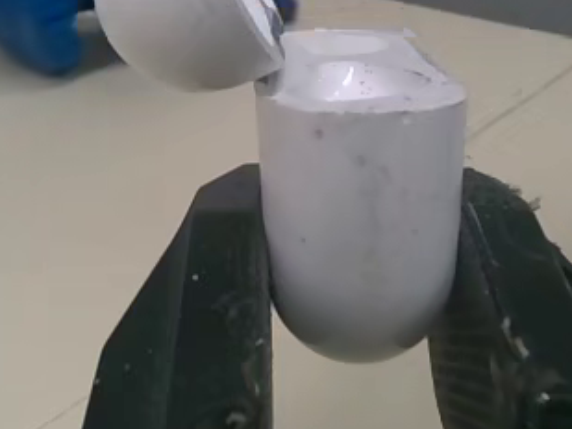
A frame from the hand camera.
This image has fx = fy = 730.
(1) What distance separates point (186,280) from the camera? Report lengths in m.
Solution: It's 0.069 metres away.
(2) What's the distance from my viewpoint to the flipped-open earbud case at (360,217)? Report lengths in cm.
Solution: 6.9 centimetres.
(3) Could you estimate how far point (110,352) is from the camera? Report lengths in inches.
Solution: That's 2.5 inches.
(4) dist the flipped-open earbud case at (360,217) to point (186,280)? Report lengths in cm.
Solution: Straight line: 1.7 centimetres.
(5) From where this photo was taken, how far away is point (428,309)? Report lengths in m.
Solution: That's 0.075 metres.
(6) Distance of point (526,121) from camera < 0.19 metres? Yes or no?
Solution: no
